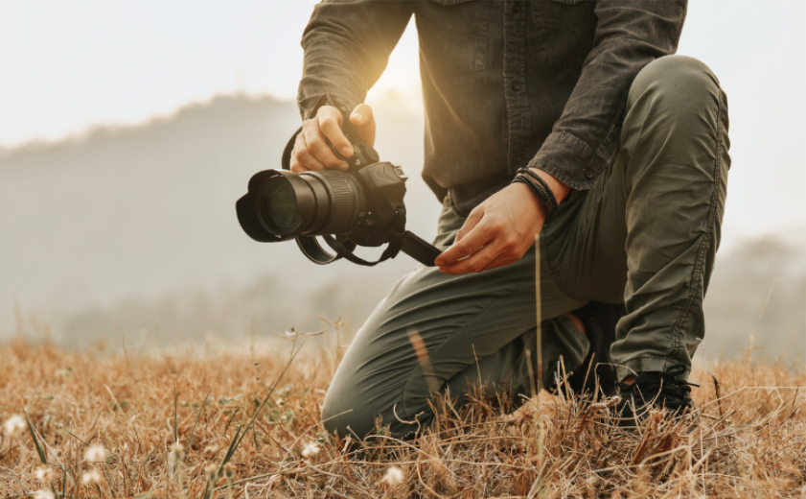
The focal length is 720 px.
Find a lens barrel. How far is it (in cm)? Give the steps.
Location: (300, 204)
Opposite edges: (237, 210), (365, 199)
Size in pixels = sqrt((365 - 237)^2 + (210 - 199)^2) = 128 px
Actual size ≈ 16.3 cm
Depth = focal length * actual size / size in pixels = 720 * 16.3 / 128 = 91.7 cm
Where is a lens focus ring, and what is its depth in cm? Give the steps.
Location: (341, 201)
Opposite edges: (341, 172), (341, 232)
Size in pixels = 232 - 172 = 60 px
Actual size ≈ 7.7 cm
Depth = focal length * actual size / size in pixels = 720 * 7.7 / 60 = 92.4 cm
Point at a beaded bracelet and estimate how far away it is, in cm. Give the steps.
Location: (539, 190)
Opposite edges: (521, 168), (556, 212)
Size in pixels = sqrt((556 - 521)^2 + (212 - 168)^2) = 56 px
Actual size ≈ 7.3 cm
Depth = focal length * actual size / size in pixels = 720 * 7.3 / 56 = 93.9 cm
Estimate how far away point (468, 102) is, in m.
1.20
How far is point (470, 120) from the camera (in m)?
1.20
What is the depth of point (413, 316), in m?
1.19
